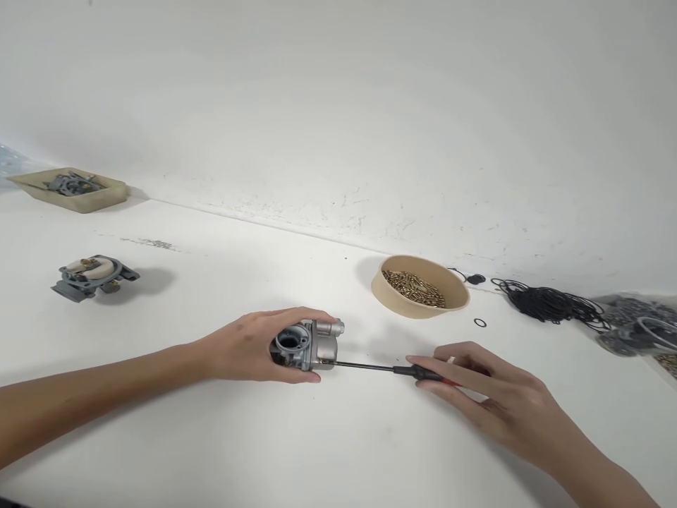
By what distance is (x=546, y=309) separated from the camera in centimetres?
44.5

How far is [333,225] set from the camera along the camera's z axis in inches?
18.78

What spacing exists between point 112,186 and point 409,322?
26.71 inches

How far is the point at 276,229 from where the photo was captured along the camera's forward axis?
19.75 inches

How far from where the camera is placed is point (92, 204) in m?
0.366

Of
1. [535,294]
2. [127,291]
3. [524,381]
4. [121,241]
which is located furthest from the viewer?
[535,294]

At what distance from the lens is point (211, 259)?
362 mm

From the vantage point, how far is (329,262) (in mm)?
443

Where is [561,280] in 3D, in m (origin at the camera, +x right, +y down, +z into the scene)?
(0.448, 0.073, 0.537)

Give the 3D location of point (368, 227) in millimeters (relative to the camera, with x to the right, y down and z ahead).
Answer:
(58, -73, 475)

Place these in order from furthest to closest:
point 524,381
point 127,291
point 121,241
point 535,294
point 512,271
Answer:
point 512,271 → point 535,294 → point 121,241 → point 127,291 → point 524,381

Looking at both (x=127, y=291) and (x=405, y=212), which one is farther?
(x=405, y=212)

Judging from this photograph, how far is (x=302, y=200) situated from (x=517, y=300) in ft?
1.578

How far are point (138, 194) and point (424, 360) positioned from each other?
0.688 meters

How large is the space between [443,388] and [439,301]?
20.8cm

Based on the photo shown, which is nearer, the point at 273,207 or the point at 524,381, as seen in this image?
the point at 524,381

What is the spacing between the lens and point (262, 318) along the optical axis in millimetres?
220

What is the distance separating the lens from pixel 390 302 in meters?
0.354

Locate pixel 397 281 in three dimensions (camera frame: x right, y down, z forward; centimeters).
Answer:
(10.6, 6.8, 43.3)

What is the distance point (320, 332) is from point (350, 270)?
0.205m

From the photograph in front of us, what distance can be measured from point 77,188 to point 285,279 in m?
0.469

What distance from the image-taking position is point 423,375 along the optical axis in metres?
0.233

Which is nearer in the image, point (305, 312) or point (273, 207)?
point (305, 312)
